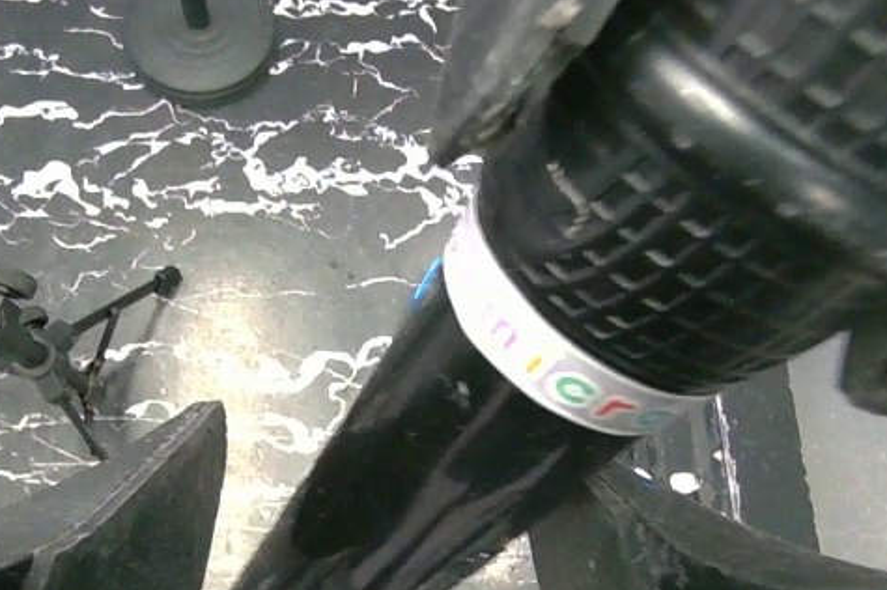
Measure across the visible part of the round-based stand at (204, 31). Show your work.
Real size ≈ 10.3 cm
Opposite edges: (126, 31), (273, 31)
Size in pixels = 273 − 126 = 147 px
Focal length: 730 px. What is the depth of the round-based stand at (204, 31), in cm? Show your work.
Depth = focal length × real size / size in pixels = 730 × 10.3 / 147 = 51.1 cm
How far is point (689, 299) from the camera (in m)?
0.065
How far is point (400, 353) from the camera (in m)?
0.097
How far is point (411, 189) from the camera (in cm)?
51.3
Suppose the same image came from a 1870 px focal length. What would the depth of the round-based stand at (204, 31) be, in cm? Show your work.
Depth = focal length × real size / size in pixels = 1870 × 10.3 / 147 = 131.0 cm
